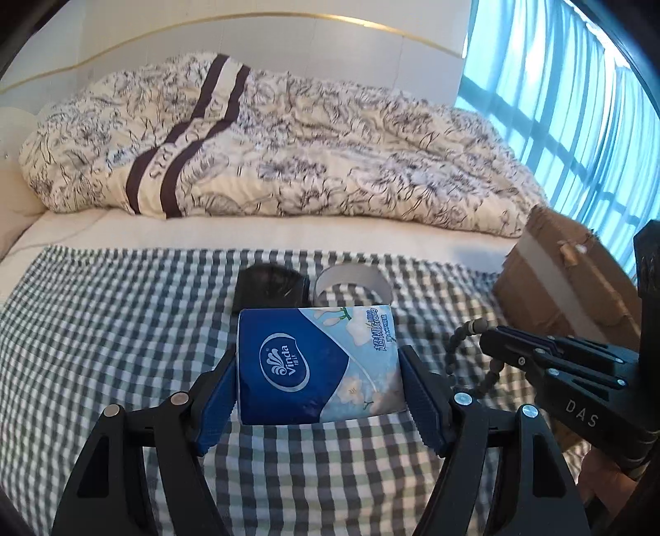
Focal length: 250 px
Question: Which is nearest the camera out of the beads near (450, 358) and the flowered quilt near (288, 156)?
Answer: The beads.

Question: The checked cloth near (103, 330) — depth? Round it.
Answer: Roughly 20 cm.

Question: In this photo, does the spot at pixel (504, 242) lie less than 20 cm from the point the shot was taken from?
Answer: No.

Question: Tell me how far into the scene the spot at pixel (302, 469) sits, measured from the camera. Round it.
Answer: Roughly 15 cm.

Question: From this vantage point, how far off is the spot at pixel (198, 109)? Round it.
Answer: Roughly 49 cm.

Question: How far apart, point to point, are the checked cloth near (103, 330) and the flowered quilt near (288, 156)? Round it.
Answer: Roughly 41 cm.

